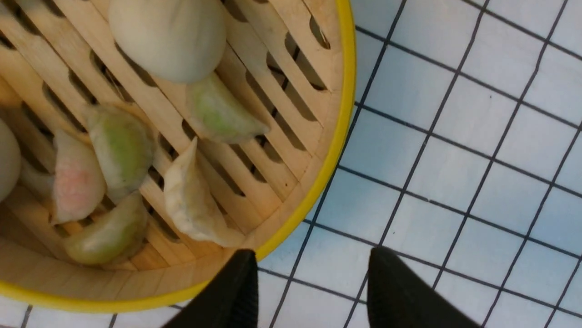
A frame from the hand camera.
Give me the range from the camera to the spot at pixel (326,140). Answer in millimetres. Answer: Looks like 212 mm.
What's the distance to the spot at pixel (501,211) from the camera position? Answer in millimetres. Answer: Its depth is about 282 mm.
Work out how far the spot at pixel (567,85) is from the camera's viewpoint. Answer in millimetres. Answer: About 269 mm.
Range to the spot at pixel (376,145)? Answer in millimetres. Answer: About 261 mm.
